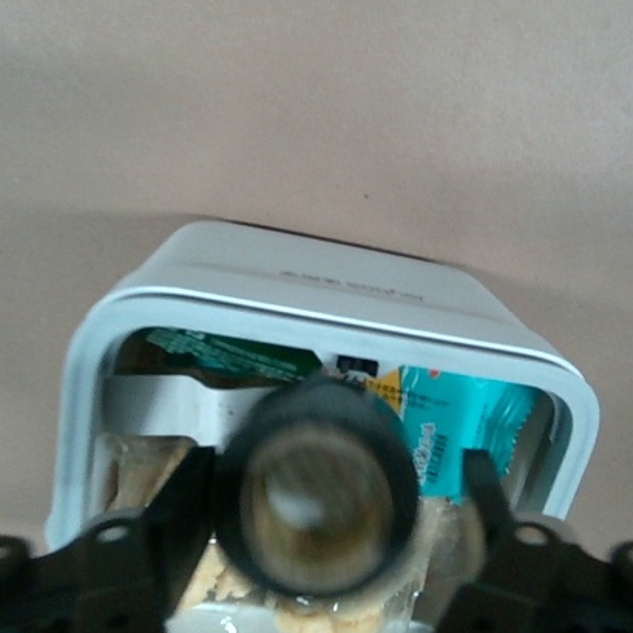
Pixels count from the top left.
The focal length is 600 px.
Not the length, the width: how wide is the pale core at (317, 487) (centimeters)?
5.0 cm, roughly.
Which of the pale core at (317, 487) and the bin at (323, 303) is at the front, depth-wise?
Pretty sure it's the pale core.
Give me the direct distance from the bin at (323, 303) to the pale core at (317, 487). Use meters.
Approximately 0.050 m.
